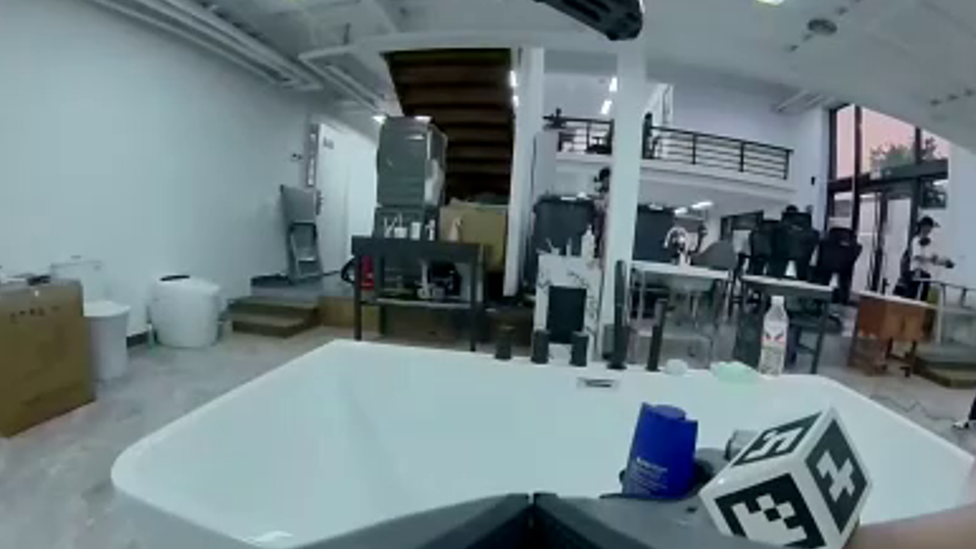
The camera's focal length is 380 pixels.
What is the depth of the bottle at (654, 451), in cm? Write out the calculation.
Physical span: about 5.4 cm
Opposite edges: (630, 449), (696, 456)
Span in the image = sqrt((696 - 630)^2 + (456 - 449)^2) = 66 px
Depth = focal length * physical span / span in the image = 380 * 5.4 / 66 = 31.1 cm
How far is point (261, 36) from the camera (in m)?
2.757
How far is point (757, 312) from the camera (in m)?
3.264
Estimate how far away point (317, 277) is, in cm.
415.9
